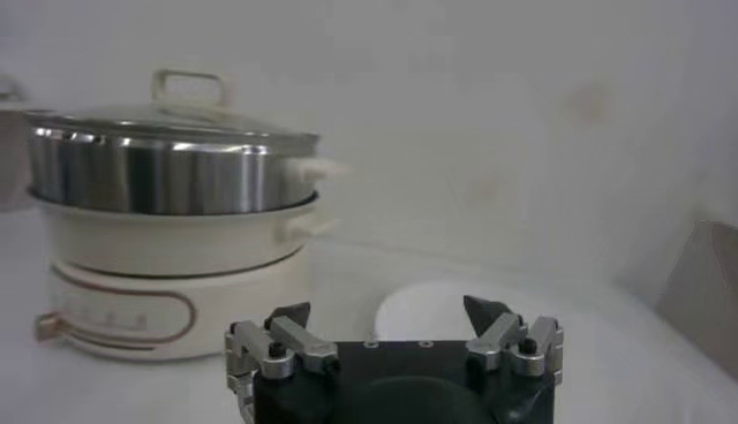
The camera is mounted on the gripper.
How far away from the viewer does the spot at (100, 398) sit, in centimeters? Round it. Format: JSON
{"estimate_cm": 33}

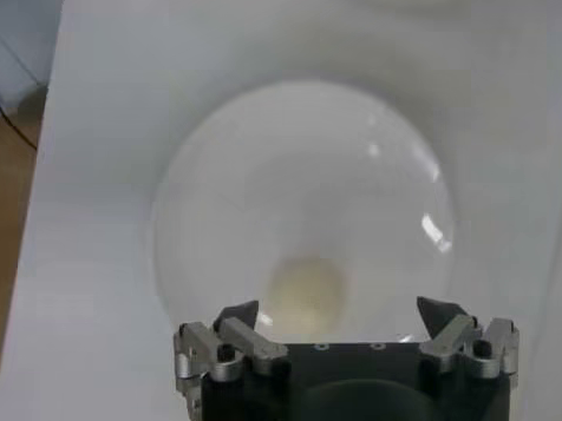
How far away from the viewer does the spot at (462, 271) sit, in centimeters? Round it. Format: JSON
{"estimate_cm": 45}

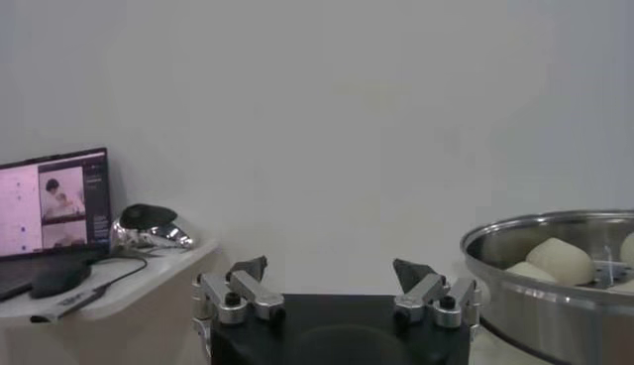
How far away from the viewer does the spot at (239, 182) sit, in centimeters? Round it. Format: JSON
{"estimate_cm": 77}

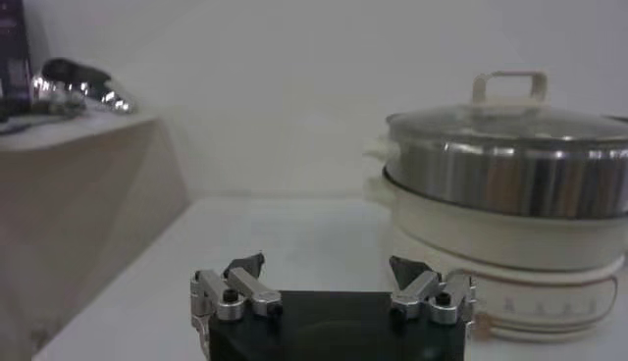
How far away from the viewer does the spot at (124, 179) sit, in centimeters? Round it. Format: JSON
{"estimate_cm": 80}

